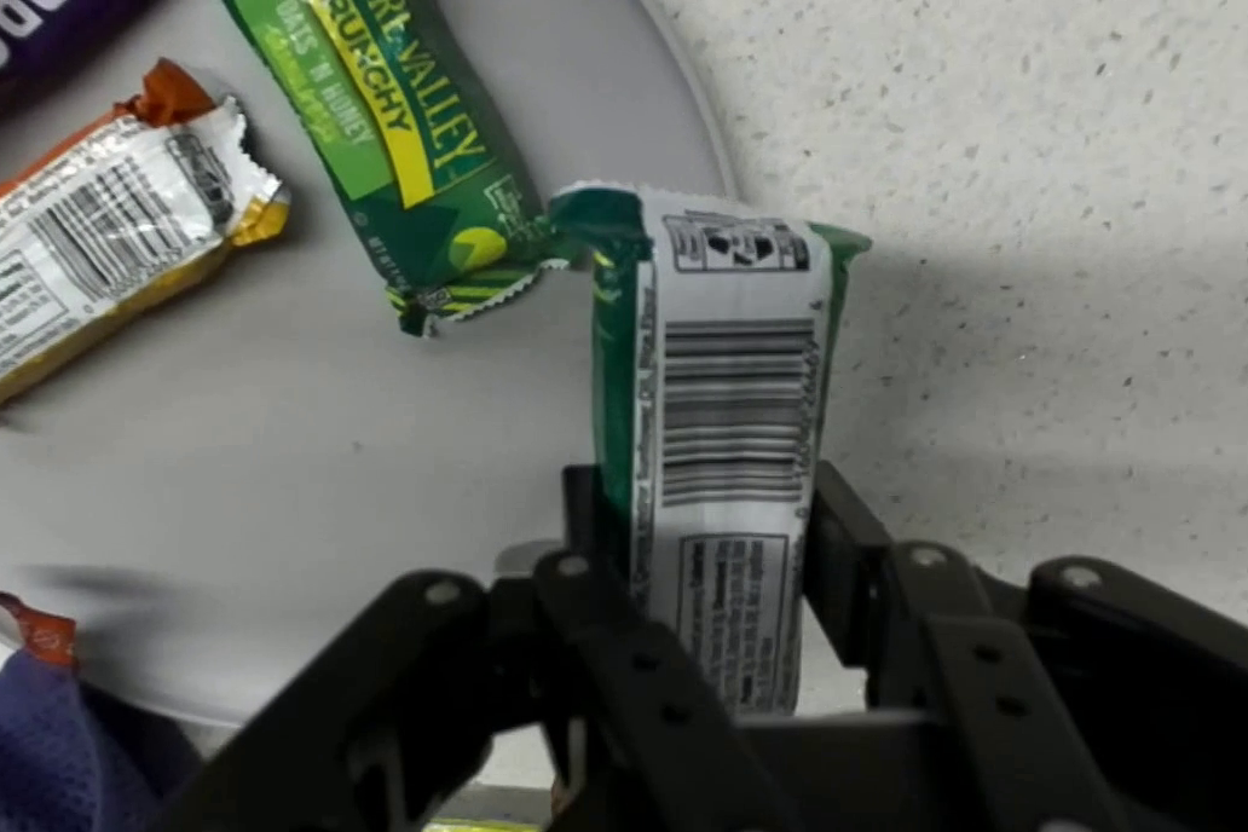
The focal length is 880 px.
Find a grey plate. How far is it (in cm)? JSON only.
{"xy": [275, 455], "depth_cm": 26.0}
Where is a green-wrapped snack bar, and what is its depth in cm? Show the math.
Pixel: (362, 56)
Edges: (328, 170), (482, 86)
Span in the image = sqrt((482 - 328)^2 + (170 - 86)^2) = 175 px
True span ≈ 4.1 cm
Distance from the camera = focal length * true span / span in the image = 880 * 4.1 / 175 = 20.6 cm
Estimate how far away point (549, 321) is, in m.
0.24
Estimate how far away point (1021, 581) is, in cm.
27.0
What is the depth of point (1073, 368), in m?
0.24
